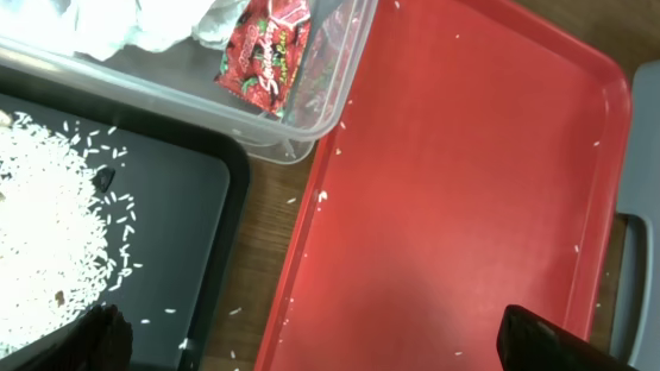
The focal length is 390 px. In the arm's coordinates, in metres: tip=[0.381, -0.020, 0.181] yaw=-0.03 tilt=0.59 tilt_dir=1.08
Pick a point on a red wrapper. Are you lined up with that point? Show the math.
Red wrapper: pixel (270, 35)
Going straight down, the gripper lands at: (237, 252)
Error right in the image ≈ 0.017 m
Error up in the image ≈ 0.154 m
Image right, in the arm's axes = (cos(yaw), sin(yaw)) = (cos(-0.03), sin(-0.03)) = (1.000, -0.030)
Image up, in the arm's axes = (-sin(yaw), cos(yaw)) = (0.030, 1.000)
Move = error right · image right + error up · image up = 0.017 · (1.000, -0.030) + 0.154 · (0.030, 1.000) = (0.022, 0.153) m
Target = tip + move = (0.381, -0.020) + (0.022, 0.153) = (0.403, 0.133) m
Distance to move = √(0.022² + 0.153²) = 0.155 m
Lined up (within 0.02 m)? 0.155 ≥ 0.02, so no
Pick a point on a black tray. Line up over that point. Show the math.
Black tray: pixel (186, 174)
Going straight down, the gripper lands at: (237, 252)
Error right in the image ≈ -0.038 m
Error up in the image ≈ 0.055 m
Image right, in the arm's axes = (cos(yaw), sin(yaw)) = (cos(-0.03), sin(-0.03)) = (1.000, -0.030)
Image up, in the arm's axes = (-sin(yaw), cos(yaw)) = (0.030, 1.000)
Move = error right · image right + error up · image up = -0.038 · (1.000, -0.030) + 0.055 · (0.030, 1.000) = (-0.036, 0.056) m
Target = tip + move = (0.381, -0.020) + (-0.036, 0.056) = (0.345, 0.036) m
Distance to move = √((-0.036)² + 0.056²) = 0.067 m
Lined up already (within 0.02 m)? 0.067 ≥ 0.02, so no
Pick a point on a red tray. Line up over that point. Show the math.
Red tray: pixel (465, 171)
Going straight down, the gripper lands at: (237, 252)
Error right in the image ≈ 0.192 m
Error up in the image ≈ 0.066 m
Image right, in the arm's axes = (cos(yaw), sin(yaw)) = (cos(-0.03), sin(-0.03)) = (1.000, -0.030)
Image up, in the arm's axes = (-sin(yaw), cos(yaw)) = (0.030, 1.000)
Move = error right · image right + error up · image up = 0.192 · (1.000, -0.030) + 0.066 · (0.030, 1.000) = (0.194, 0.060) m
Target = tip + move = (0.381, -0.020) + (0.194, 0.060) = (0.575, 0.040) m
Distance to move = √(0.194² + 0.060²) = 0.203 m
Lined up already (within 0.02 m)? 0.203 ≥ 0.02, so no
